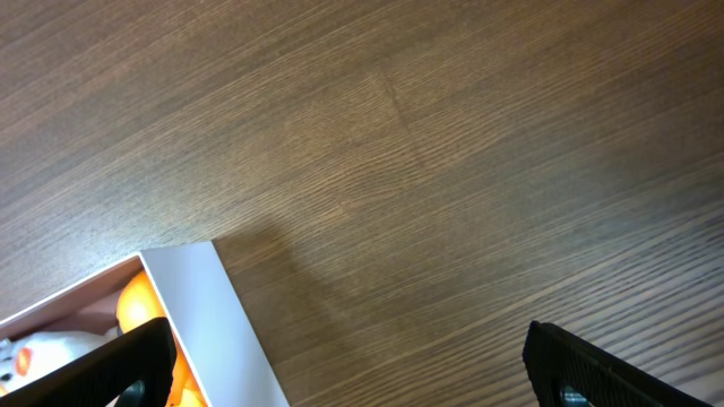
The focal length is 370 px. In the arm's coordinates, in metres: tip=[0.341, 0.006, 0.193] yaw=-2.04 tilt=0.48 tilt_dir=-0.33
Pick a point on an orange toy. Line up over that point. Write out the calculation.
Orange toy: pixel (139, 309)
Going straight down, the gripper lands at: (378, 256)
Gap right in the picture ≈ -0.164 m
Gap up in the picture ≈ -0.033 m
Picture right, in the arm's axes = (cos(yaw), sin(yaw)) = (cos(-2.04), sin(-2.04)) = (-0.452, -0.892)
Picture up, in the arm's axes = (-sin(yaw), cos(yaw)) = (0.892, -0.452)
Move = gap right * picture right + gap up * picture up = -0.164 * (-0.452, -0.892) + (-0.033) * (0.892, -0.452) = (0.045, 0.161) m
Target = tip + move = (0.341, 0.006) + (0.045, 0.161) = (0.386, 0.167) m
Length of the move = sqrt(0.045^2 + 0.161^2) = 0.167 m
Lined up before the move (within 0.02 m)? 0.167 >= 0.02, so no
